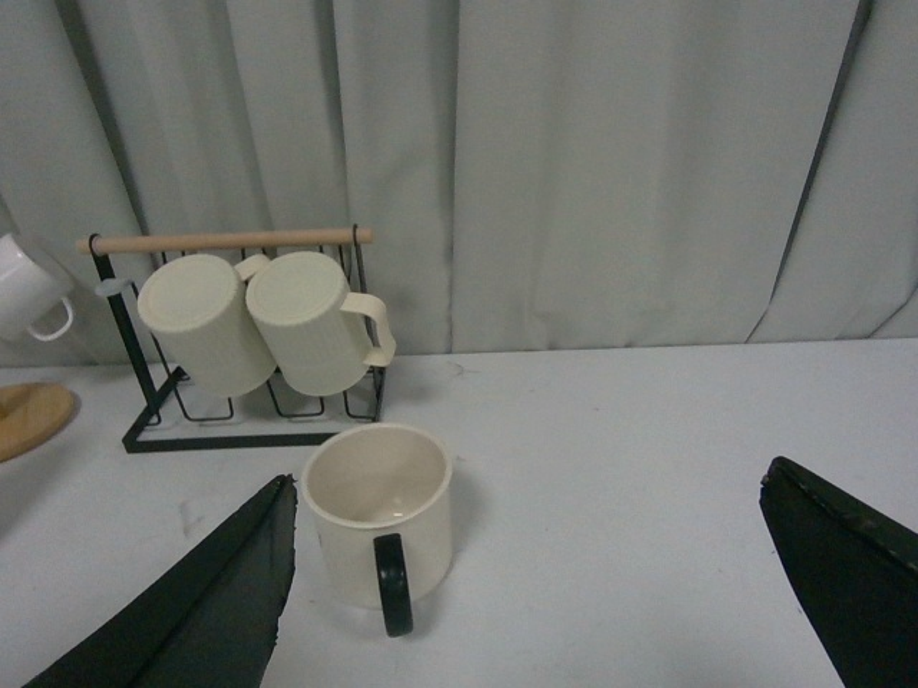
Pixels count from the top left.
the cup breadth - 0.087 metres
